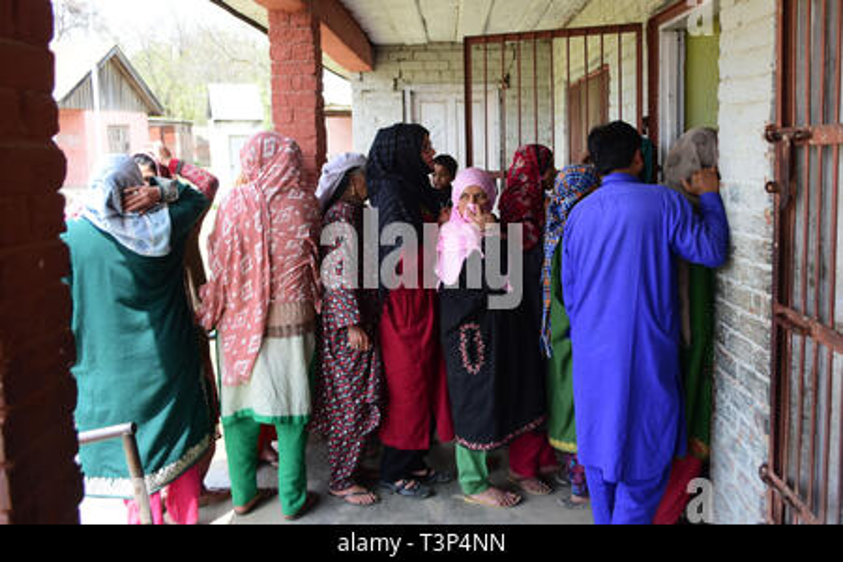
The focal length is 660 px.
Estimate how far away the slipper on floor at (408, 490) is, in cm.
337.9
